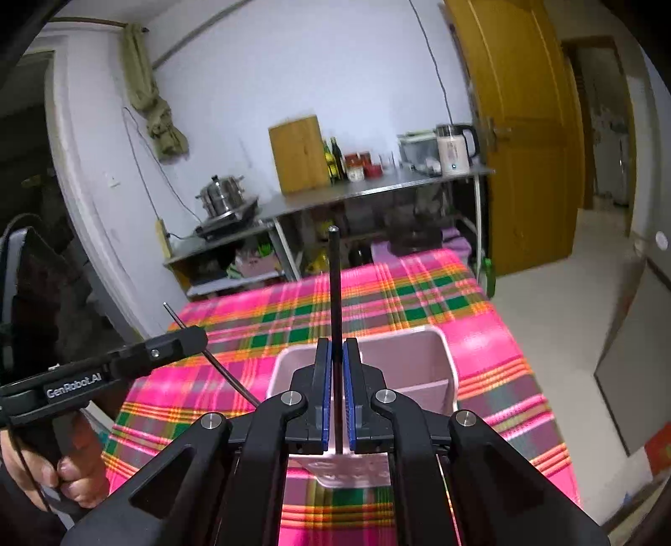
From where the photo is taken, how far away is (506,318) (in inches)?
45.69

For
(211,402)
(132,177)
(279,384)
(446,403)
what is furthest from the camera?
(132,177)

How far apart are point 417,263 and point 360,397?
0.523 m

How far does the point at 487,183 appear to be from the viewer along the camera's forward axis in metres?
1.140

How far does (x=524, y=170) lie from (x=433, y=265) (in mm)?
1151

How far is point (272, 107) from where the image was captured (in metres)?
1.282

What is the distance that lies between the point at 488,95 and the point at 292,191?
1.274 meters

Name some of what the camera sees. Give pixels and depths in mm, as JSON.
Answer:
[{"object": "steamer pot", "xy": [222, 195], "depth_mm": 1265}, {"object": "black chopstick", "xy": [334, 286], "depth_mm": 108}]

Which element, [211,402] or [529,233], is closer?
[211,402]

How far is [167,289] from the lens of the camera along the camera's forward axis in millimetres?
1298

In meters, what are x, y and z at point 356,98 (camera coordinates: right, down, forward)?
(0.133, -1.085, 1.241)

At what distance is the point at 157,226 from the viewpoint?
1.214 m

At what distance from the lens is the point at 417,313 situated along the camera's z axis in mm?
427

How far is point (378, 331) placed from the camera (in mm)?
417

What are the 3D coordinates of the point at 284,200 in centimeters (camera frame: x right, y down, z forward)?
(-27.3, -45.2, 136.9)

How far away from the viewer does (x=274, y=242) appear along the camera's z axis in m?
1.250

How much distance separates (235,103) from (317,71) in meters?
0.545
